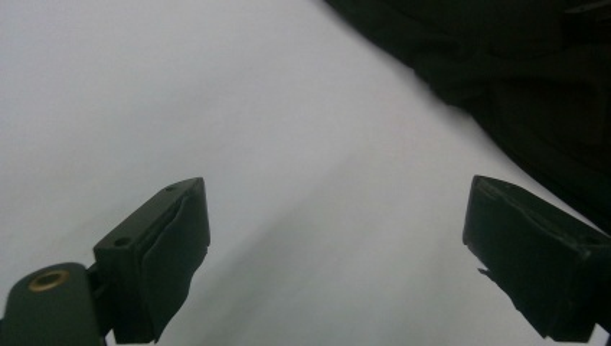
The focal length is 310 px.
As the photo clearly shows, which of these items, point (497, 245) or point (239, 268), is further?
point (239, 268)

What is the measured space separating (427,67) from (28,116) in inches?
8.86

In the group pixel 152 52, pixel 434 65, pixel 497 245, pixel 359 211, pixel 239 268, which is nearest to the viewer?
pixel 497 245

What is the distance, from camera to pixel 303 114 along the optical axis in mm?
176

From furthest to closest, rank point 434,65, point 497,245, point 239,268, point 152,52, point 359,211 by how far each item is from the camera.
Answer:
point 434,65 > point 152,52 > point 359,211 > point 239,268 > point 497,245

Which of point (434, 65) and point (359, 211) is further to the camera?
point (434, 65)

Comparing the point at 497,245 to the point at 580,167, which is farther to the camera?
the point at 580,167

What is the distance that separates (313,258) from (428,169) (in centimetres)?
8.3

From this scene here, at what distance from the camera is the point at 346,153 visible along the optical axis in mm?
169

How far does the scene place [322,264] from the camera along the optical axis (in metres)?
0.140

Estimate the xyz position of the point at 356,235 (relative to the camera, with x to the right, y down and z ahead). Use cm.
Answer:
(2.4, 3.0, 14.9)

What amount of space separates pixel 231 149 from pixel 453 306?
0.128m

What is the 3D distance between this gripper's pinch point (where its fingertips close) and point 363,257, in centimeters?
4.7

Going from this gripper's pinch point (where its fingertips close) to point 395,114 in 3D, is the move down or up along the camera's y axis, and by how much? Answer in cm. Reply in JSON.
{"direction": "up", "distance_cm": 4.3}

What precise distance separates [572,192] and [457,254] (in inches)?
3.58

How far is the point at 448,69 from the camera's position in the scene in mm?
202

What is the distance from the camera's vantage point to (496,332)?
0.138 m

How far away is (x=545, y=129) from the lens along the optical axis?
19.0 centimetres

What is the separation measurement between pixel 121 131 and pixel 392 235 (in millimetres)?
142

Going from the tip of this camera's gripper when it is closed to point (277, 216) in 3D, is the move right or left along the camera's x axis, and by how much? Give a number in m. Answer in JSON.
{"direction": "left", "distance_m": 0.023}

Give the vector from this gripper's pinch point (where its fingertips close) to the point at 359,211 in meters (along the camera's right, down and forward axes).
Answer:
(0.017, 0.011, 0.041)

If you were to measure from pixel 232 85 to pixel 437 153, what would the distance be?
12.3cm

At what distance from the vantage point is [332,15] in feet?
0.722

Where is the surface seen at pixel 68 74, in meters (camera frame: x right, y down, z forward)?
(-0.125, -0.052, 0.164)

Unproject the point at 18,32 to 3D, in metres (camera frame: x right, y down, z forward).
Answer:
(-0.158, -0.077, 0.171)

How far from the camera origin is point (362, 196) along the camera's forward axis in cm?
15.9

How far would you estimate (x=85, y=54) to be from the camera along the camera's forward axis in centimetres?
17.1
